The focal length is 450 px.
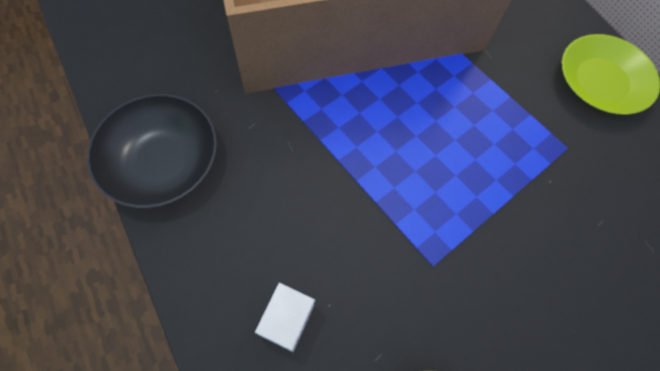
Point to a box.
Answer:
(286, 317)

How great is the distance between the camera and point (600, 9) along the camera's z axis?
3.125 feet

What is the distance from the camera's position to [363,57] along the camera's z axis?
0.684 metres

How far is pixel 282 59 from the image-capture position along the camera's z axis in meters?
0.641

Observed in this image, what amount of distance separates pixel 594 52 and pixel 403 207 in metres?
0.430

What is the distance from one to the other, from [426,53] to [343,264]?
361 millimetres

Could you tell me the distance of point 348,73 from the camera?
0.713 meters

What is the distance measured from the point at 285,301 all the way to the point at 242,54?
13.08 inches

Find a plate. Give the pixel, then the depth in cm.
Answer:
(611,74), 73.3 cm

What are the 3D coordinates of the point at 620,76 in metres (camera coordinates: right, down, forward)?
(0.470, -0.177, 0.732)

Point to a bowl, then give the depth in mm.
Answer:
(152, 151), 649 mm

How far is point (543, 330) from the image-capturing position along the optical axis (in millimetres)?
583

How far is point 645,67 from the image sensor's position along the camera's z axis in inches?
28.48

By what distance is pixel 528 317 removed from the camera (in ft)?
1.929

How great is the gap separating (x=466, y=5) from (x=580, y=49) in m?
0.245

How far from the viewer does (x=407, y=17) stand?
622mm

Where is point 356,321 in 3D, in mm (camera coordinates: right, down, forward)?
(33, 172, 577)
